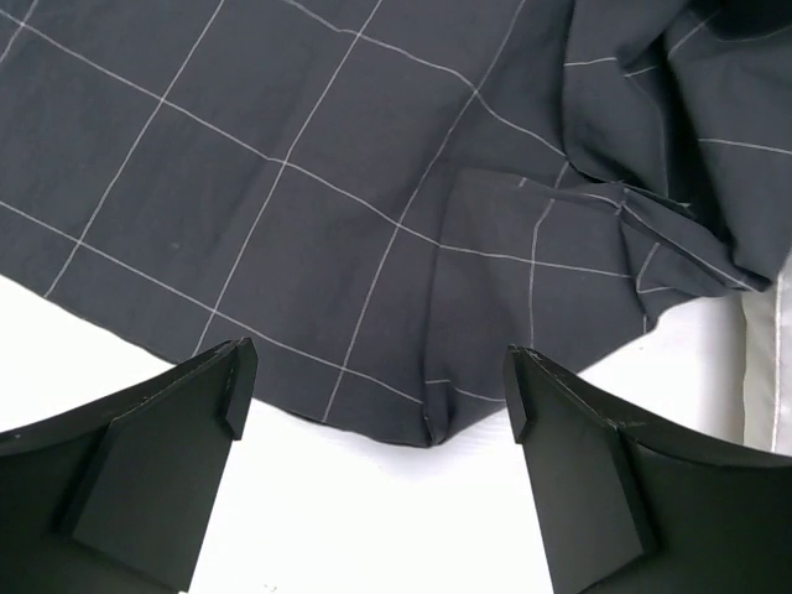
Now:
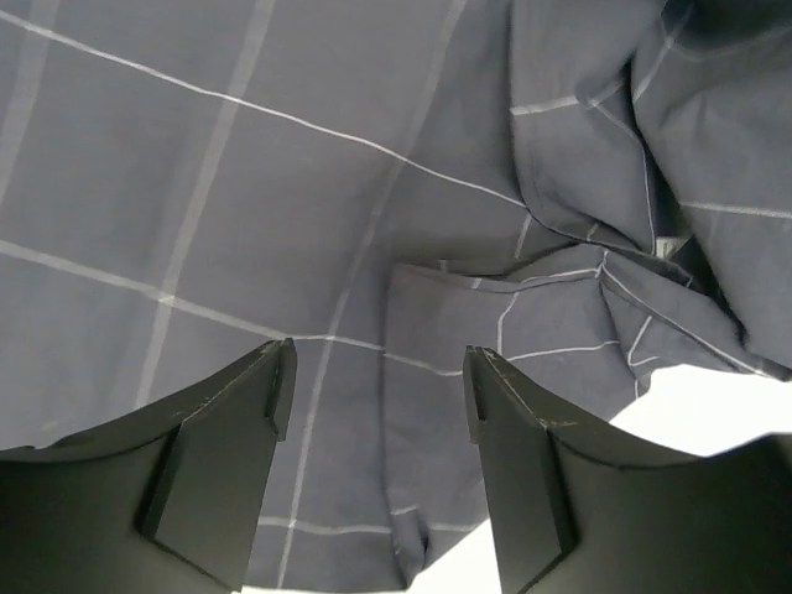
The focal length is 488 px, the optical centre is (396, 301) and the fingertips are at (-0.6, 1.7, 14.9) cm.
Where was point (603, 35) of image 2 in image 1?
[643, 14]
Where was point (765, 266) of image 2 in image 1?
[759, 188]
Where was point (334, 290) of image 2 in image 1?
[409, 184]
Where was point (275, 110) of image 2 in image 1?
[386, 44]
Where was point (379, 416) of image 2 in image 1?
[426, 299]
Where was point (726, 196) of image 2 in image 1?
[736, 134]
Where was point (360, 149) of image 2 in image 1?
[446, 78]
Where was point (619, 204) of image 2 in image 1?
[640, 150]
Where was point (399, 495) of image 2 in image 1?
[434, 367]
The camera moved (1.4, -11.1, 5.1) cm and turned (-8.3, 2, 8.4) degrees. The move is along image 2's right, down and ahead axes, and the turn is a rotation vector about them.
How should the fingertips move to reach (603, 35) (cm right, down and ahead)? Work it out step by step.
Match in image 1: (643, 14)
Lens distortion: small
Corrected for the turn = (643, 14) rotated by (8.3, -2, -8.4) degrees = (594, -121)
Disparity in y = -121 − 35 = -156 px
Pixels from centre = -121 − 301 = -422 px
Depth = (focal length × move down − pixels from centre × move ahead) / disparity = (488 × (-11.1) − (-422) × 5.1) / (-156) = (-5416.8 − (-2152.2)) / (-156) = -3264.6 / (-156) = 20.9 cm
Right of the camera ≈ 9.0 cm
Down from the camera ≈ -11.5 cm
From the fingertips = (right, down, depth) − fingertips = (9.0, -11.5, 20.9) − (-0.6, 1.7, 14.9) = (9.6, -13.2, 6.0) cm
Would the fingertips close on that exact spot? no
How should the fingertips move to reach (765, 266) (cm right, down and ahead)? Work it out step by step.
Match in image 1: (759, 188)
Lens distortion: small
Corrected for the turn = (759, 188) rotated by (8.3, -2, -8.4) degrees = (726, 61)
Disparity in y = 61 − 266 = -205 px
Pixels from centre = 61 − 301 = -240 px
Depth = (focal length × move down − pixels from centre × move ahead) / disparity = (488 × (-11.1) − (-240) × 5.1) / (-205) = (-5416.8 − (-1224)) / (-205) = -4192.8 / (-205) = 20.5 cm
Right of the camera ≈ 15.8 cm
Down from the camera ≈ -1.5 cm
From the fingertips = (right, down, depth) − fingertips = (15.8, -1.5, 20.5) − (-0.6, 1.7, 14.9) = (16.4, -3.2, 5.6) cm
Would the fingertips close on that exact spot? no
